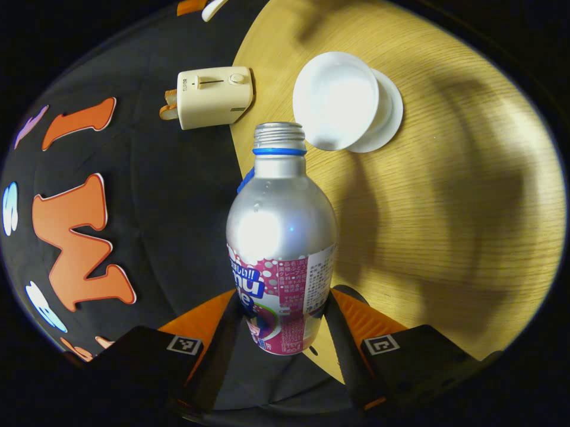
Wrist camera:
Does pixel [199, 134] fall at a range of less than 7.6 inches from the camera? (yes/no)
no
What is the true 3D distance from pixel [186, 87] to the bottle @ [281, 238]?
13.0 inches
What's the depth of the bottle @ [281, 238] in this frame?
3.2 inches
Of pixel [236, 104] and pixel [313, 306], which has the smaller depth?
pixel [313, 306]
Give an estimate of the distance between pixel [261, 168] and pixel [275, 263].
2.1 inches
